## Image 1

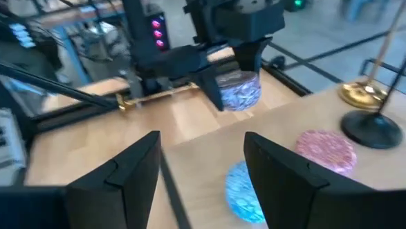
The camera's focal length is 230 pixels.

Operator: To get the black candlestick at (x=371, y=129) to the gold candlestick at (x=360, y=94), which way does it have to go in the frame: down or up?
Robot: up
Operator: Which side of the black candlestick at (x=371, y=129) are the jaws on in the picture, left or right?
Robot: left
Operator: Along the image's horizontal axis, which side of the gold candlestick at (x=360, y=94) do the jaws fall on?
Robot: left
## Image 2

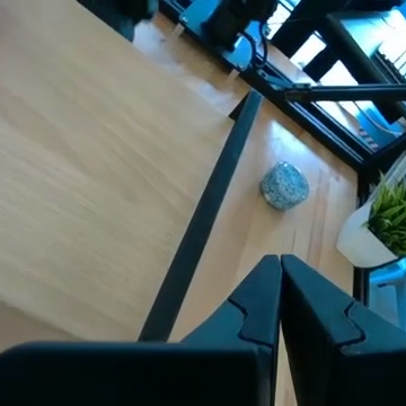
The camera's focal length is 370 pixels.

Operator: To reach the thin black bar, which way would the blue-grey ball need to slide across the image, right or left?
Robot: left
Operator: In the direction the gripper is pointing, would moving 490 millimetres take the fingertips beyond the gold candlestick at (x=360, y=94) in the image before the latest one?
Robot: yes
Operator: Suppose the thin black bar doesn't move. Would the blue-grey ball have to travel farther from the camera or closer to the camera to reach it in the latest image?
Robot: closer
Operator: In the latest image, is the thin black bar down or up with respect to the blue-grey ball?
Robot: down
